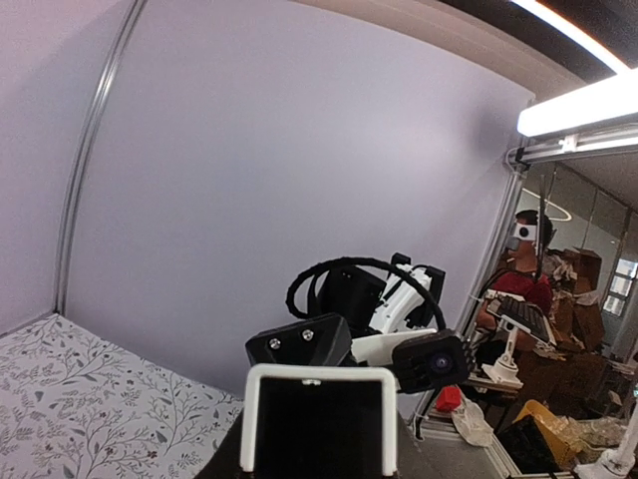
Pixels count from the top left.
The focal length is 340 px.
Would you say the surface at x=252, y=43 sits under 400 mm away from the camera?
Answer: Nope.
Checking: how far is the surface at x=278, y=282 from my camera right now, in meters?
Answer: 0.754 m.
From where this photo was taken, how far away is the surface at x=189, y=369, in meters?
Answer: 0.781 m.
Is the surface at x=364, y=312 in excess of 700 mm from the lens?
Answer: Nope.
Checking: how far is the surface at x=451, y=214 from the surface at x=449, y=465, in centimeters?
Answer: 60.1 cm.
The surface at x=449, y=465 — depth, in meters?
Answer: 0.637 m.
